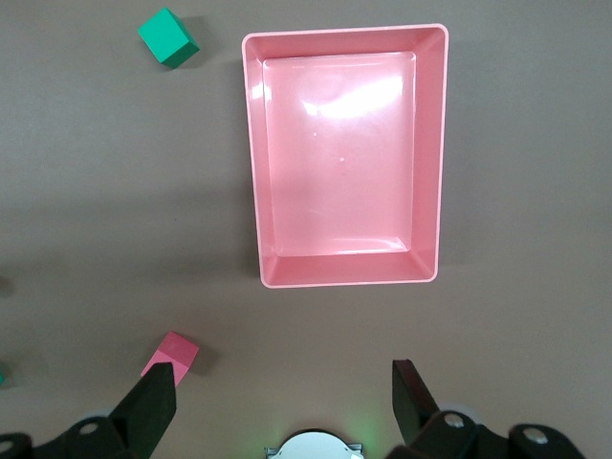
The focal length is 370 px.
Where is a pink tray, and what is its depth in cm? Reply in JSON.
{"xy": [434, 143], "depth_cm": 47.5}
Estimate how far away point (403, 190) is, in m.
0.569
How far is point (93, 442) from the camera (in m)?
0.097
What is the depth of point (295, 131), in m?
0.549
